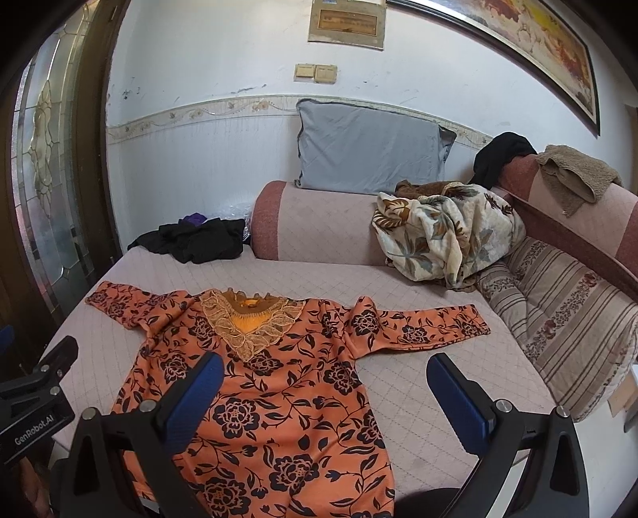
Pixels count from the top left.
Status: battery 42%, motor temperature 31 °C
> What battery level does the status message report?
42%
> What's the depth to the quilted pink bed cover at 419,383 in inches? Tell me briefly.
Around 15.6 inches.
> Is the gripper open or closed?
The gripper is open, with its two blue-padded jaws held wide apart.
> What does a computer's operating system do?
It manages the computer's hardware and lets other programs run on it.
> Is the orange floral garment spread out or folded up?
Spread out
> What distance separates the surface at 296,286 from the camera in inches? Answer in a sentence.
Its depth is about 25.3 inches.
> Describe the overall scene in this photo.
An orange garment with a dark floral pattern is laid out on a pale quilted surface in a room with white walls. Cushions, bolsters and bunched-up cloths sit around the back and right side, and a framed picture hangs above. Black gripper parts with blue pads reach in from the bottom of the view.
